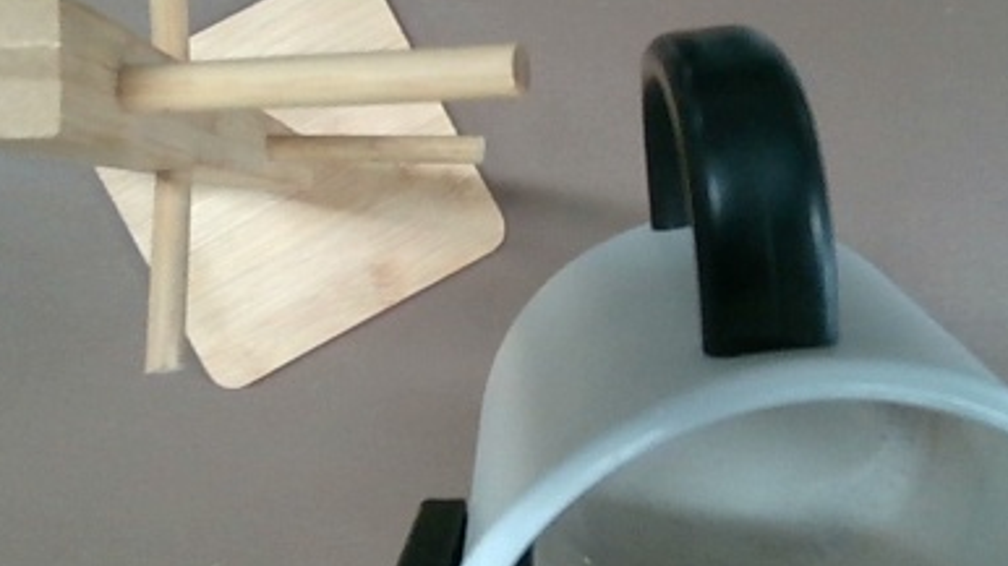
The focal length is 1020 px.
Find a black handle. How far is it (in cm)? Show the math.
Location: (737, 173)
Edge pixels: (717, 30), (757, 351)
Size in the image = √((757 - 717)² + (351 - 30)²) = 323 px
Real size ≈ 3.9 cm
Distance from the camera = focal length · real size / size in the image = 1020 · 3.9 / 323 = 12.3 cm
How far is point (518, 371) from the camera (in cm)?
16.3
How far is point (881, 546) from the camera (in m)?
0.187
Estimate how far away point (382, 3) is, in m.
0.500
